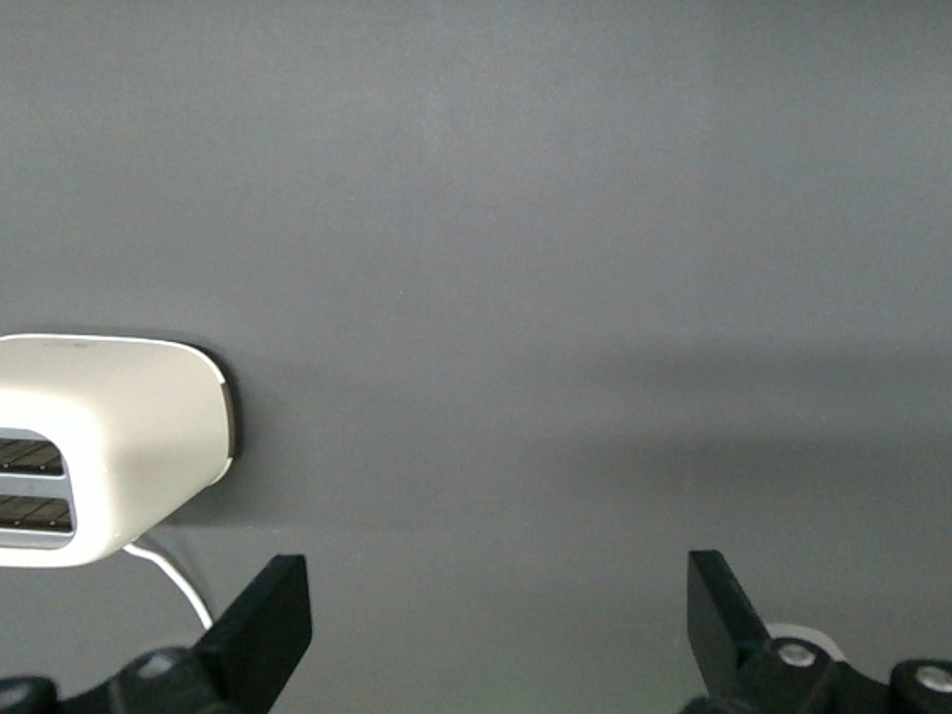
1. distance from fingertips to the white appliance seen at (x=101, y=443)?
~38.0 cm.
